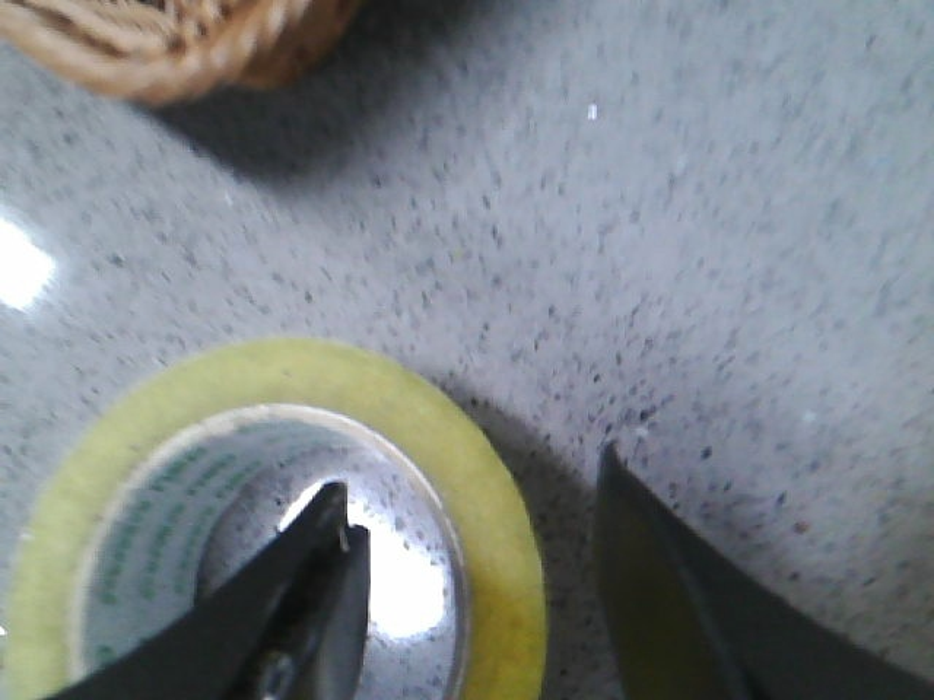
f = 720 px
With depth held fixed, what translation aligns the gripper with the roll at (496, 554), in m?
Right by 0.004 m, down by 0.020 m.
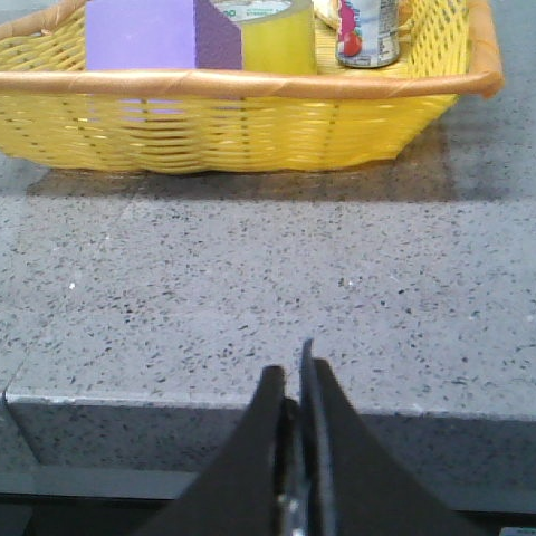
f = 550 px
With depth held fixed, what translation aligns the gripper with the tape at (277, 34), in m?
Left by 0.011 m, up by 0.079 m.
